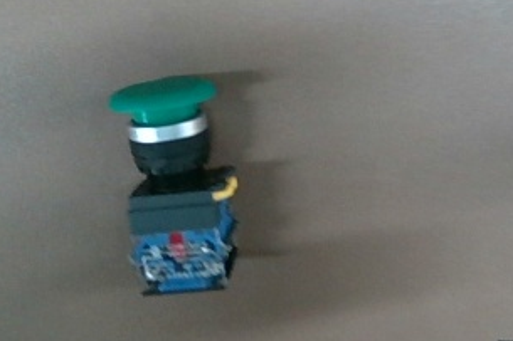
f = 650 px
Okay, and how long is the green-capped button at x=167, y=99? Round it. close to 0.04 meters
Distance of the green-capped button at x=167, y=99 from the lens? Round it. I'd say 0.25 meters.
